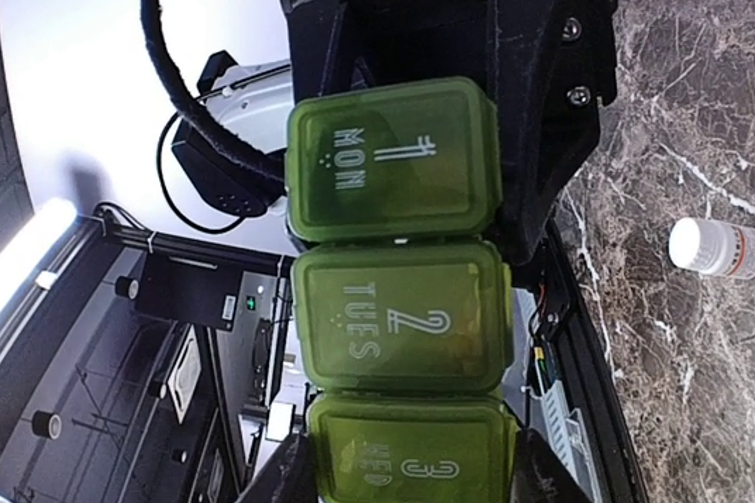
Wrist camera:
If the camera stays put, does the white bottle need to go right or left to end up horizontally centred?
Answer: left
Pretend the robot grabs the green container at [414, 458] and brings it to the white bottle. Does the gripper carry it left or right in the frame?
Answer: right
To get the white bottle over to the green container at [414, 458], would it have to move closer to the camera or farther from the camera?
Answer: closer
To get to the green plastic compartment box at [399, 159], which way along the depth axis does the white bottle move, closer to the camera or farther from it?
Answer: closer
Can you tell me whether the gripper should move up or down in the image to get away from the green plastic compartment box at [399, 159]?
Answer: down
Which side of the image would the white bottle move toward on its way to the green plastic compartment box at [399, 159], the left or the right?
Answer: left
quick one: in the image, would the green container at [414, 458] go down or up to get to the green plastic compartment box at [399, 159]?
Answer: up
